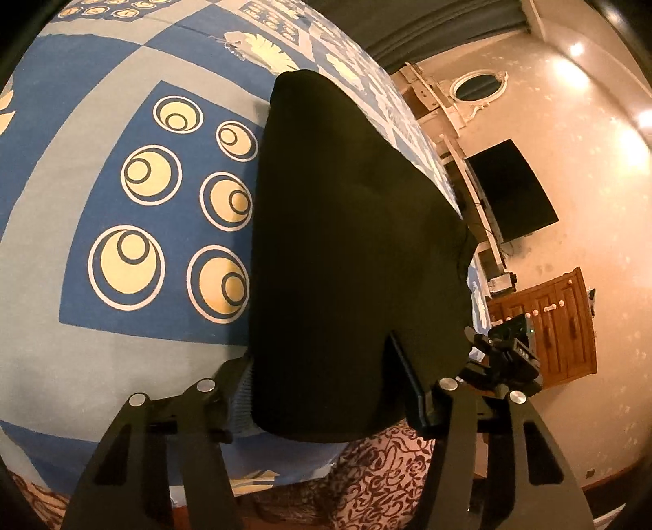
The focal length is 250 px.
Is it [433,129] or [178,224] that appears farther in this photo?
[433,129]

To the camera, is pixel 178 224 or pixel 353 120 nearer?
pixel 178 224

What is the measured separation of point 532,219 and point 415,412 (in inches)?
75.91

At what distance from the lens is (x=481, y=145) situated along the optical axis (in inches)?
72.10

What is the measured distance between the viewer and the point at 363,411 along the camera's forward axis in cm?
9.7

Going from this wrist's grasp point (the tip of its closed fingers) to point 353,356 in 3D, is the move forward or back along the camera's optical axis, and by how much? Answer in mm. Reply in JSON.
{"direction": "back", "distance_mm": 29}

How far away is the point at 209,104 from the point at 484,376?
421 millimetres

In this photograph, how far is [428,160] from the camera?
0.687 metres

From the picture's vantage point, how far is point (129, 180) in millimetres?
84

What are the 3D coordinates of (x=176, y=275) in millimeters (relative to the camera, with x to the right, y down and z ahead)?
(-65, 1, 94)

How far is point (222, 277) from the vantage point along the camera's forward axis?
0.368ft

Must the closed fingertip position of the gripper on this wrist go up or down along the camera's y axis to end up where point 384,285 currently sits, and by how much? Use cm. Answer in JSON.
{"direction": "up", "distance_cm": 2.8}

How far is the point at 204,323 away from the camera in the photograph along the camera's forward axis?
0.320ft

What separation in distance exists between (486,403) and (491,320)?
5.154 feet

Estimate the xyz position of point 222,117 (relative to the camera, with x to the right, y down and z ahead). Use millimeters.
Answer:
(-73, -109, 139)

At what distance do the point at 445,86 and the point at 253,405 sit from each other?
3.331m

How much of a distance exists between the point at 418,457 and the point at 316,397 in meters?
0.189

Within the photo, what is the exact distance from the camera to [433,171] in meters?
0.685

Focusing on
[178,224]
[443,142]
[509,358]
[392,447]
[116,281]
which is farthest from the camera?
[443,142]

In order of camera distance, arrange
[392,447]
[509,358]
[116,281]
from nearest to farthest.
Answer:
[116,281], [392,447], [509,358]

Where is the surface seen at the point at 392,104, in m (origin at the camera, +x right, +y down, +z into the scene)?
(0.221, -0.571, 0.685)

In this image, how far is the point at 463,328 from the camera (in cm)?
23.4

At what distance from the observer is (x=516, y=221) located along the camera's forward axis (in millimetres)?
1392

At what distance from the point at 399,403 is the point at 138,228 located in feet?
0.473

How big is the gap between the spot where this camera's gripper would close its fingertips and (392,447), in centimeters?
17.2

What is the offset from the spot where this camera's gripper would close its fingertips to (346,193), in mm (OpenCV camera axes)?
(11, -78, 1)

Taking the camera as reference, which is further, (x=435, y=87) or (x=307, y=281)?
(x=435, y=87)
